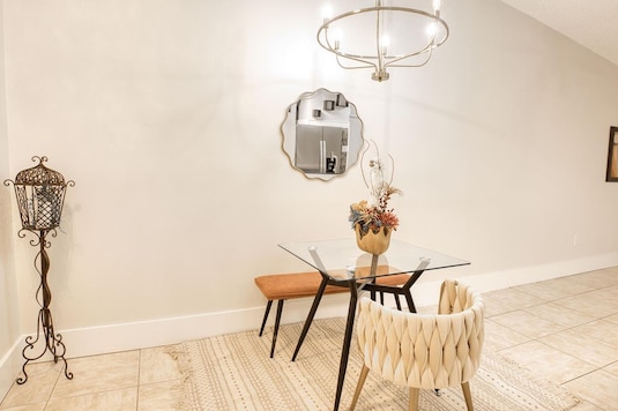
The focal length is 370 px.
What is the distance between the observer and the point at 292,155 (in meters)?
2.82

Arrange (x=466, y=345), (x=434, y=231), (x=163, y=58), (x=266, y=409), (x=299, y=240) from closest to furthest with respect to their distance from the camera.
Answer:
(x=466, y=345) → (x=266, y=409) → (x=163, y=58) → (x=299, y=240) → (x=434, y=231)

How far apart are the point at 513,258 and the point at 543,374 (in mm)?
1949

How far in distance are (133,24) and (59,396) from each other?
2.20 metres

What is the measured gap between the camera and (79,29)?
2.18 m

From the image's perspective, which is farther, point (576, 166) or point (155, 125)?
point (576, 166)

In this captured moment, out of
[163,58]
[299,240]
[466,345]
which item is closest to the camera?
[466,345]

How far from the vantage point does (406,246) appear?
2561mm

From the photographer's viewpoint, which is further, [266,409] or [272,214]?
[272,214]

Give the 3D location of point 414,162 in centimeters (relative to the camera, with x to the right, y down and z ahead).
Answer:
(94, -39, 333)

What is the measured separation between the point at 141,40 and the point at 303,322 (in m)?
2.31

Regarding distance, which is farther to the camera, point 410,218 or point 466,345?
point 410,218

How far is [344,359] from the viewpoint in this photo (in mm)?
1853

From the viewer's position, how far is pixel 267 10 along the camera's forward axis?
2646mm

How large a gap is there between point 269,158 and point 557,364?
94.2 inches

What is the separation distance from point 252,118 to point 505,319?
2680 millimetres

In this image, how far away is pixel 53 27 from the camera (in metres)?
2.13

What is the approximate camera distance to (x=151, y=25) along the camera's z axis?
234cm

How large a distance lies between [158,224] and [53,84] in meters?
1.04

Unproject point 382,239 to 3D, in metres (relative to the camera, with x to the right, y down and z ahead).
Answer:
(0.42, 0.19, 2.12)

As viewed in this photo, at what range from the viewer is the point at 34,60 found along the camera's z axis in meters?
2.11

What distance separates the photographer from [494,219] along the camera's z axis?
3.87m

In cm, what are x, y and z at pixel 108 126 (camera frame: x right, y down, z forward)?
(-127, -50, 230)
